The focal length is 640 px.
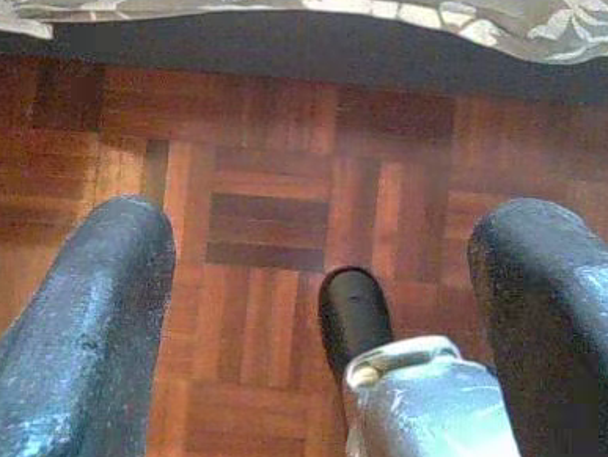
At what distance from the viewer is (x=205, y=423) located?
693mm

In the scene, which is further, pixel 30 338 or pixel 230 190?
pixel 230 190

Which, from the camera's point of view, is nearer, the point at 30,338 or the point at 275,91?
the point at 30,338

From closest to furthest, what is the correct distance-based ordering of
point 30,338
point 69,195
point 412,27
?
point 30,338 < point 412,27 < point 69,195

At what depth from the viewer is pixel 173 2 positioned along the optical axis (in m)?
0.426

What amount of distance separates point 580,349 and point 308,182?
24.91 inches

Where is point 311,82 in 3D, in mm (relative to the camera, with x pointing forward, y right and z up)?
(696, 7, 162)

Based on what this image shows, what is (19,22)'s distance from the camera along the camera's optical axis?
1.461 ft

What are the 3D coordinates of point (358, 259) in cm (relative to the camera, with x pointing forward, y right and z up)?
(70.3, 5.8, -3.4)

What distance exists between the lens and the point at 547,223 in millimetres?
91

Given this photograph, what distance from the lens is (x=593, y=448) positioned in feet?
0.226

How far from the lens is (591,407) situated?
0.225ft

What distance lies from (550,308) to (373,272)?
0.627 meters

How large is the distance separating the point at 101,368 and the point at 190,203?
25.32 inches

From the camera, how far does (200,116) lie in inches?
27.31

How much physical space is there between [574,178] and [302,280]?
1.067 ft

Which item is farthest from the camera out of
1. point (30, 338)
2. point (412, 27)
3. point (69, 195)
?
point (69, 195)

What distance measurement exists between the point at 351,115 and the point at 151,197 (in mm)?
239

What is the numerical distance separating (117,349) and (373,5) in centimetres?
41.7

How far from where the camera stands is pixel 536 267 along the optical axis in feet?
0.270

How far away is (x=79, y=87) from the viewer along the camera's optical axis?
686mm

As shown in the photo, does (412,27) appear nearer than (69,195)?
Yes

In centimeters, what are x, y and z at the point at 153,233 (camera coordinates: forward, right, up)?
(9.3, -2.3, -0.1)
